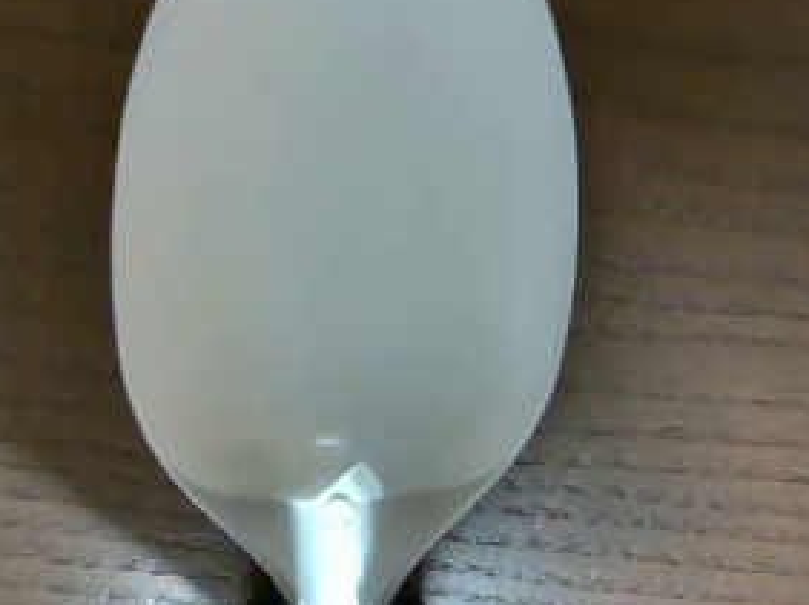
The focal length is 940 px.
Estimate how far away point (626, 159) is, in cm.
7.5
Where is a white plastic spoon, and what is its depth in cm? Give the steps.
Location: (345, 216)
Edge pixels: (116, 311), (569, 311)
Size in the image = 569 - 116 = 453 px
True size: about 3.7 cm
Distance = focal length * true size / size in the image = 940 * 3.7 / 453 = 7.7 cm
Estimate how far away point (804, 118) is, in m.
0.074
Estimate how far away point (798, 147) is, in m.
0.075
